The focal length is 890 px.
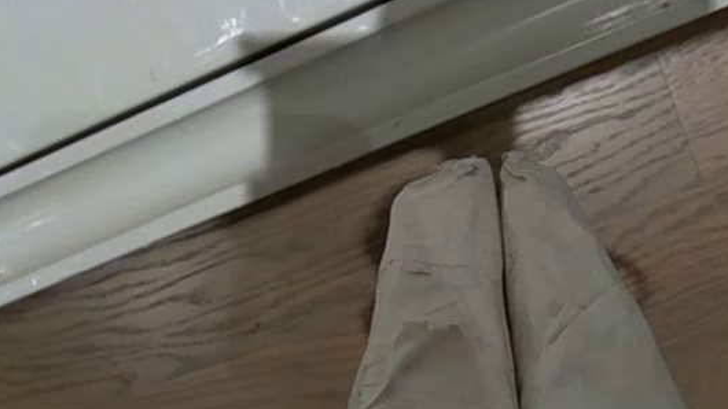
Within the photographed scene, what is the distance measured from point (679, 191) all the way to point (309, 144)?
46.9 centimetres

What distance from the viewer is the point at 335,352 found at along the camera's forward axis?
0.770m

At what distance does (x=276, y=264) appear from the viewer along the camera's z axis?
766mm

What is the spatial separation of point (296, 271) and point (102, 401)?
0.224 meters

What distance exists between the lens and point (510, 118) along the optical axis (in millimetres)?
707

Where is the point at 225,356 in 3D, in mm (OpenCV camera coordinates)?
(-120, 135, 790)

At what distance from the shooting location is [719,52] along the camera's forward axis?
67.7cm

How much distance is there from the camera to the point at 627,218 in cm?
71.0

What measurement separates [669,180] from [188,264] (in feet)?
1.340

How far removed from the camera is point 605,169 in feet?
2.318

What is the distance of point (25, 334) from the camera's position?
81.9 cm

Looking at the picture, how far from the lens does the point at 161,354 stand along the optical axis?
0.799m

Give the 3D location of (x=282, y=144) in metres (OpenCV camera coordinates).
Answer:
(-0.028, -0.021, 0.320)

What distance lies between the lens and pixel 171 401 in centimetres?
80.6

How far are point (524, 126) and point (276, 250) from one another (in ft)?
0.762

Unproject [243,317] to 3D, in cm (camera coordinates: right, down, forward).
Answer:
(-10.3, 10.0, 78.0)
